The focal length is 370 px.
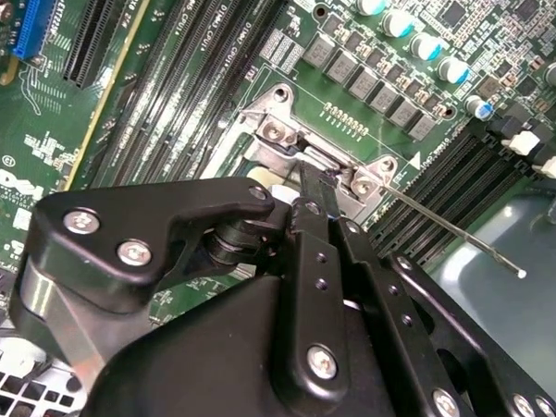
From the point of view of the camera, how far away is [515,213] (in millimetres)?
172

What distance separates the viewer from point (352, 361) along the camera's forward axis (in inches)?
2.96

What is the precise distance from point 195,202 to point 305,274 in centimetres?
3.3

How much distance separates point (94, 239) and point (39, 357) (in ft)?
0.774

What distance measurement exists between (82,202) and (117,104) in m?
0.083

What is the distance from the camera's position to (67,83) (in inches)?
5.53

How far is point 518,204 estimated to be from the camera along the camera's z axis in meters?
0.171

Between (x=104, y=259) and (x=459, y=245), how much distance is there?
0.172 meters

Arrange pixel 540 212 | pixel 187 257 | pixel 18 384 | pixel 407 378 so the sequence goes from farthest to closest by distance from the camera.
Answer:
pixel 18 384 > pixel 540 212 > pixel 187 257 > pixel 407 378

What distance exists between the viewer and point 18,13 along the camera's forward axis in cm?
11.6

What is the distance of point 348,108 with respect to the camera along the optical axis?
0.483 ft

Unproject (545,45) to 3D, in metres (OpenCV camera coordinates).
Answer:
(0.101, -0.062, 0.135)

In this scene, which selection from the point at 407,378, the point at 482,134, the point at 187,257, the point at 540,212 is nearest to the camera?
the point at 407,378

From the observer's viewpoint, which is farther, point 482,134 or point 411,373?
point 482,134

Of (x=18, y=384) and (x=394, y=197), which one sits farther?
(x=18, y=384)

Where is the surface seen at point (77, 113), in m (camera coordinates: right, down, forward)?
(-0.081, -0.038, 0.147)

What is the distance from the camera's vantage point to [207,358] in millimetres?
61

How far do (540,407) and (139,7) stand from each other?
164 mm

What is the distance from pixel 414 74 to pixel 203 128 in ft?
0.283

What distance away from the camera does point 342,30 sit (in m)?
0.131

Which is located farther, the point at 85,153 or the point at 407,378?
the point at 85,153

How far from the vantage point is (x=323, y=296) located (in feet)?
0.260

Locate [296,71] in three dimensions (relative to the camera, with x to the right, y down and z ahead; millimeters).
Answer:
(7, -52, 139)
